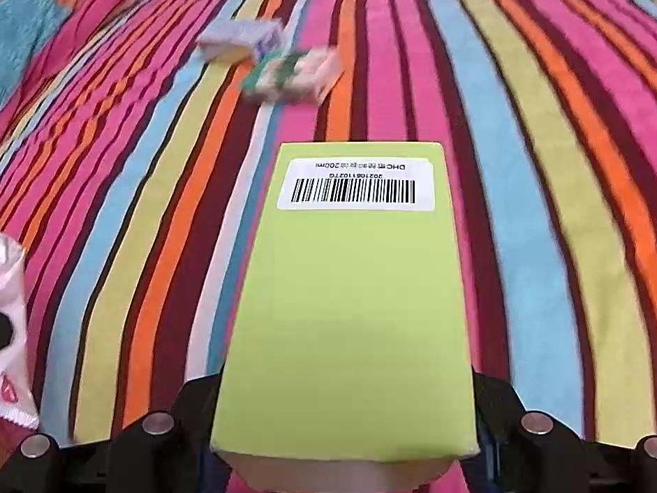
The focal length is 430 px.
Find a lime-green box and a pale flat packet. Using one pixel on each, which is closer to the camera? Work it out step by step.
Lime-green box: at (352, 304), depth ≈ 8.8 cm
Pale flat packet: at (240, 42), depth ≈ 36.1 cm
Compare the depths: 8.8 < 36.1
Answer: lime-green box
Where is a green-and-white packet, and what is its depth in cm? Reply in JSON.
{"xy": [292, 73], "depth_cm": 31.0}
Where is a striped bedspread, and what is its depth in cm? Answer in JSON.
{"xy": [551, 164], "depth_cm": 23.4}
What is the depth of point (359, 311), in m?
0.09
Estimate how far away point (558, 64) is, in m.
0.30
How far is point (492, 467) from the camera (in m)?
0.07
